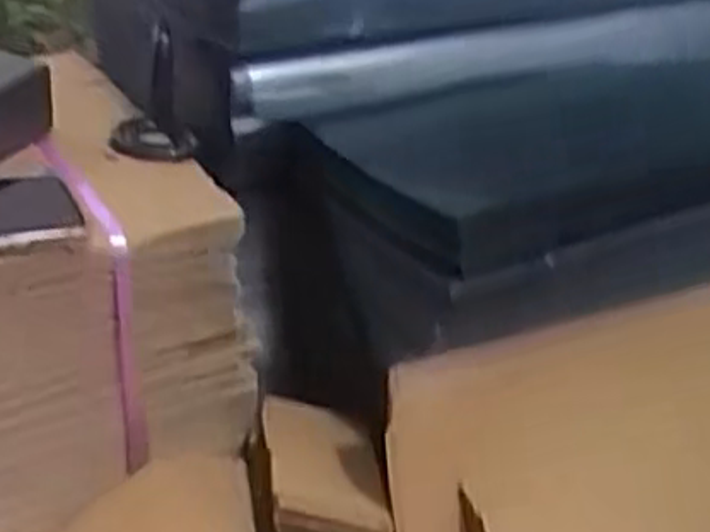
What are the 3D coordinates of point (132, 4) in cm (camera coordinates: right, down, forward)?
(-17.7, -20.9, 82.4)

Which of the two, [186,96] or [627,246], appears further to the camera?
[186,96]

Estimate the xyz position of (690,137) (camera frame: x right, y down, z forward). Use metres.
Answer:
(0.298, -0.114, 0.877)

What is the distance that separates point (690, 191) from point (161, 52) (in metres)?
0.449

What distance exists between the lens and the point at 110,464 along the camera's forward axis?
27.78 inches

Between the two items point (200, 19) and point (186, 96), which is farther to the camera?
point (186, 96)

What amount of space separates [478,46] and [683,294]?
0.923 ft

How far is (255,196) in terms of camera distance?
32.52 inches

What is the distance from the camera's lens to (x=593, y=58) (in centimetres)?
103.6

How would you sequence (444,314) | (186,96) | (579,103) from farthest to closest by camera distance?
1. (579,103)
2. (186,96)
3. (444,314)

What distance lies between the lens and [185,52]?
2.617 feet

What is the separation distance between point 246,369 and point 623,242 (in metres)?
0.310

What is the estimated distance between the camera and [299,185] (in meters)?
0.777

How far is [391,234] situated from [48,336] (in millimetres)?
238

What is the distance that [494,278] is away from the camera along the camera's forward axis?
69.7 centimetres

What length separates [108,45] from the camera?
866mm

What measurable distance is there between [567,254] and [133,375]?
1.053ft

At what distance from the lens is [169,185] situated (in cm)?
73.9

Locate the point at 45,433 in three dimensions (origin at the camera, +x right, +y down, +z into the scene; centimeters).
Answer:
(-20.6, 11.3, 68.0)

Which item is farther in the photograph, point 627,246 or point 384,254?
point 627,246

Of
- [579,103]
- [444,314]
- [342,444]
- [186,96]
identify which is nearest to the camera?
[444,314]

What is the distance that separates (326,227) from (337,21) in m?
0.163

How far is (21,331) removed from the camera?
2.105 feet
